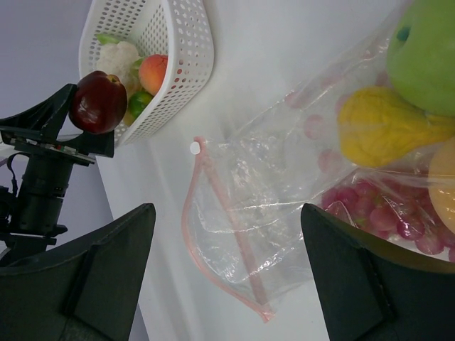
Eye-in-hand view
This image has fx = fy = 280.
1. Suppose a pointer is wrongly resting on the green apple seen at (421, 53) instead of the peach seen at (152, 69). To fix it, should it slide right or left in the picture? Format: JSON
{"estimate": "left"}
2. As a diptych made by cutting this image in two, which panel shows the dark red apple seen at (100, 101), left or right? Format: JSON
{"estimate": "left"}
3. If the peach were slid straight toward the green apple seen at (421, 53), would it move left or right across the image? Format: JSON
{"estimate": "right"}
